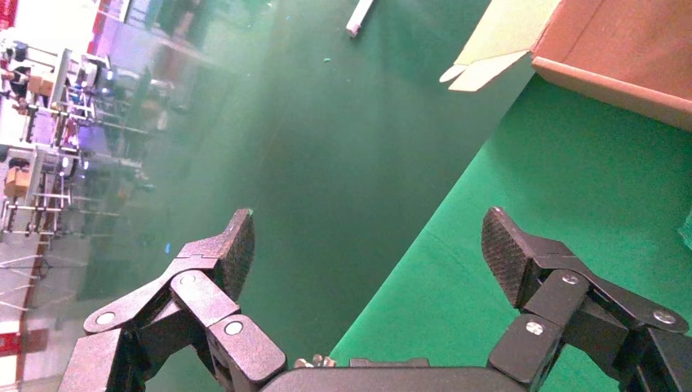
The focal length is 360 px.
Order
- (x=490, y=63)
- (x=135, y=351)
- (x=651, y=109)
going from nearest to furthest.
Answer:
1. (x=135, y=351)
2. (x=651, y=109)
3. (x=490, y=63)

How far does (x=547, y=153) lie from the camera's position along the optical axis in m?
0.326

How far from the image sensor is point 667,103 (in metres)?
0.234

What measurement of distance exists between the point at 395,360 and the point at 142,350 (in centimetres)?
37.1

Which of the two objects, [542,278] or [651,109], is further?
[651,109]

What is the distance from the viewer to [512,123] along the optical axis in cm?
35.1

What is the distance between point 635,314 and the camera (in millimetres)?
92

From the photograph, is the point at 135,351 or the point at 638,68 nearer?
the point at 135,351

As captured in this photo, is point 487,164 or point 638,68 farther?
point 487,164

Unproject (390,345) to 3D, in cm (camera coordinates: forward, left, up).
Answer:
(42.3, -5.2, -17.4)

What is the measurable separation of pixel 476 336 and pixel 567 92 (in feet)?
0.811

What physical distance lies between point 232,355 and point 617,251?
31.9cm

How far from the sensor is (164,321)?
0.319 feet

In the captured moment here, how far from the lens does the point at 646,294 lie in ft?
0.887

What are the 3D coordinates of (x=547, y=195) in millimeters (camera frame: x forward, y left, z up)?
(323, -184, 4)

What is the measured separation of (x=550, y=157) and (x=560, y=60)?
0.285ft

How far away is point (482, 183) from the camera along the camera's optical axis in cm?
36.6

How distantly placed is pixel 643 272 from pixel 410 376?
29.8 centimetres

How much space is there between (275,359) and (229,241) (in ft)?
0.203

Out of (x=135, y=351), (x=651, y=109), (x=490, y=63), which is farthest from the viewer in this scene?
(x=490, y=63)

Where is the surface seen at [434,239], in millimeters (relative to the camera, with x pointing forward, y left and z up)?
(397, -98, -44)

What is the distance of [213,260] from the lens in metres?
0.116

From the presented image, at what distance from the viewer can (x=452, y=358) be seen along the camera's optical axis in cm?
36.9
